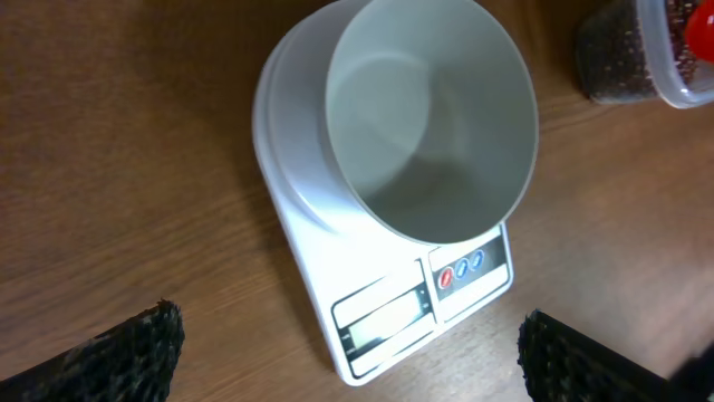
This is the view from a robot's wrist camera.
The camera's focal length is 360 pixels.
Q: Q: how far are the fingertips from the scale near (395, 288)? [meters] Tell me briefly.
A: The scale near (395, 288) sits 0.138 meters from the gripper's fingertips.
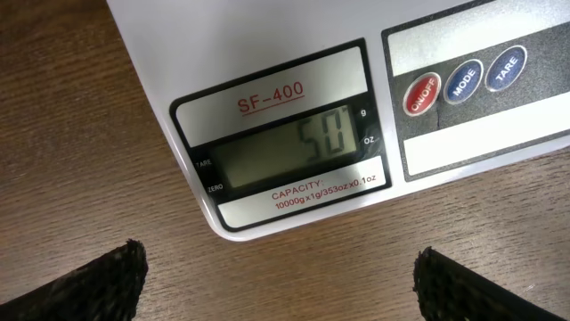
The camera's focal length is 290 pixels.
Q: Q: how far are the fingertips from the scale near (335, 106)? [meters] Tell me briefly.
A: The scale near (335, 106) sits 0.056 meters from the gripper's fingertips.
